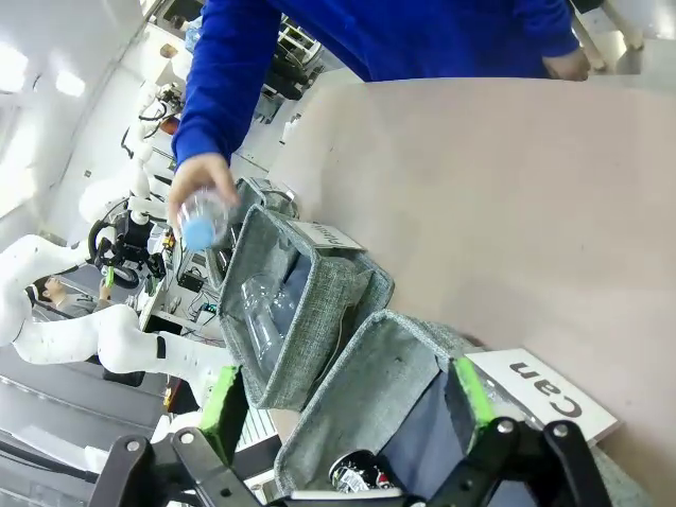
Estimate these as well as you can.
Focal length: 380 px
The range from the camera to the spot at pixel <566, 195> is 12 inches.
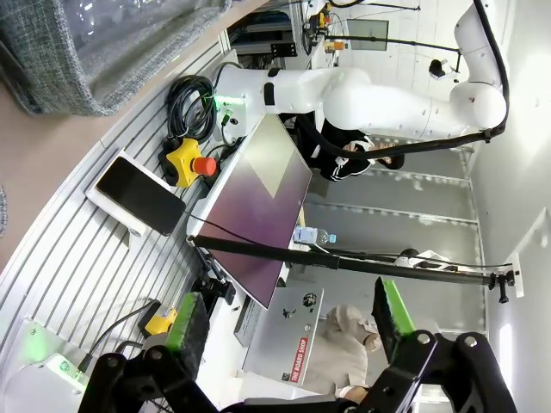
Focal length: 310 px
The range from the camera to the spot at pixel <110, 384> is 3 inches.
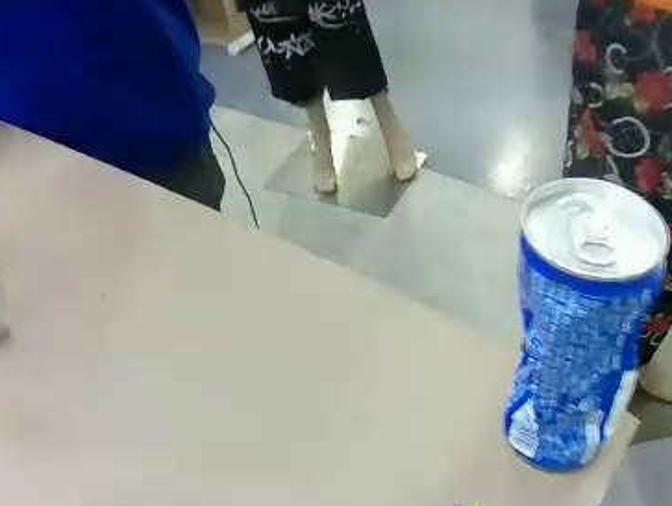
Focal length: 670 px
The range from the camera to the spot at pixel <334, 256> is 67 inches.
